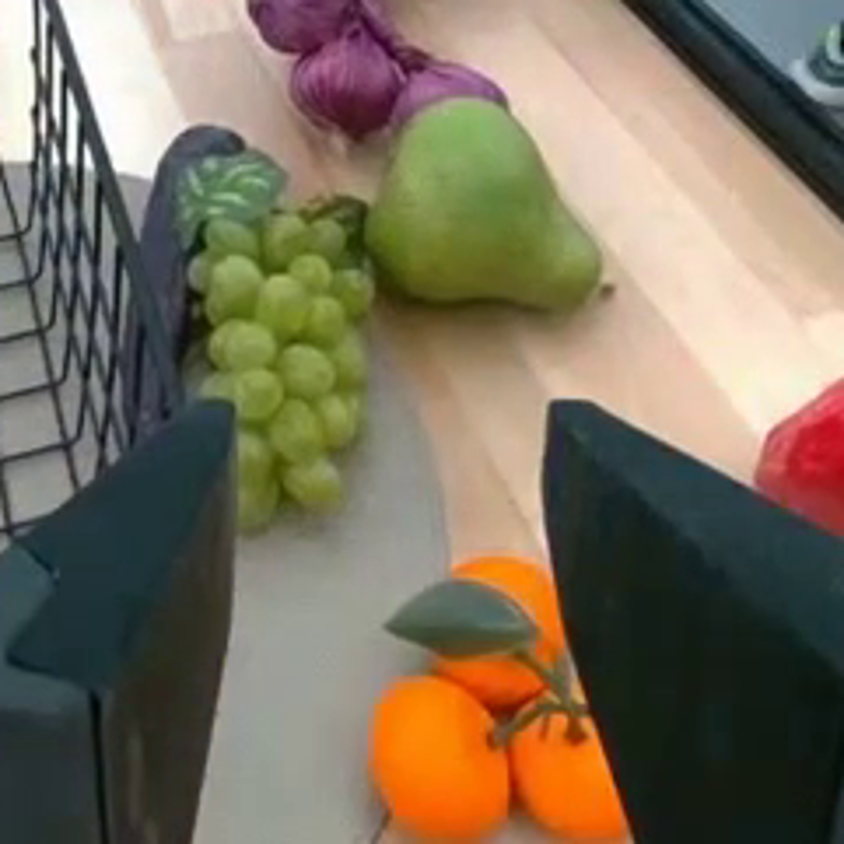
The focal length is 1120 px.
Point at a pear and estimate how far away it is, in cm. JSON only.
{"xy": [474, 232], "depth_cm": 41.8}
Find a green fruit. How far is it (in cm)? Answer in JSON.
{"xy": [309, 478], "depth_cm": 37.5}
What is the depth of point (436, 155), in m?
0.42
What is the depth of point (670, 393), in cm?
42.5
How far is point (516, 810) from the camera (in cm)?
32.7
